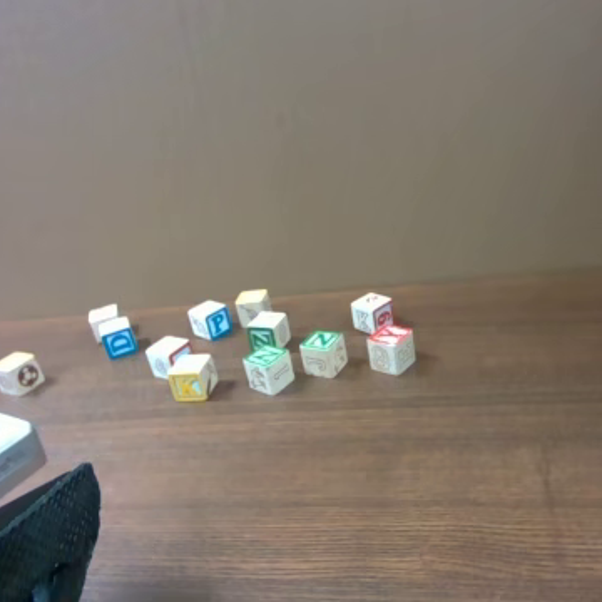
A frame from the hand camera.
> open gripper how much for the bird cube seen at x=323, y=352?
approx. 0.039 m
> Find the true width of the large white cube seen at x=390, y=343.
approx. 0.039 m
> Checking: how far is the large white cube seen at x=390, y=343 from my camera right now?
approx. 0.459 m
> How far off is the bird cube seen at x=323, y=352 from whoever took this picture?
approx. 0.467 m
